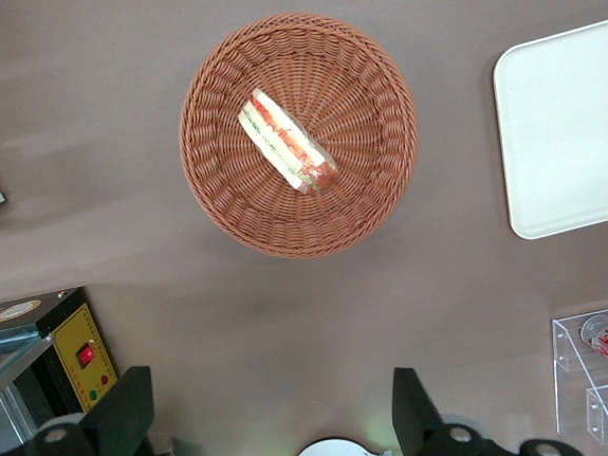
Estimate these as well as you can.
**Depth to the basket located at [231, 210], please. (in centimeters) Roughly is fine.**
Approximately 55 cm.

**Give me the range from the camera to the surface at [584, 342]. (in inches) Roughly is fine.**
Depth: 25 in.

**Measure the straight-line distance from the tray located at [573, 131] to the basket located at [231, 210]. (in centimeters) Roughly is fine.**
~48 cm

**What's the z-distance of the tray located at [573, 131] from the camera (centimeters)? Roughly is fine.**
I'd say 56 cm.

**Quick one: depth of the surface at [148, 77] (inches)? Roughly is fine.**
21 in or so.

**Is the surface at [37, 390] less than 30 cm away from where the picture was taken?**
no

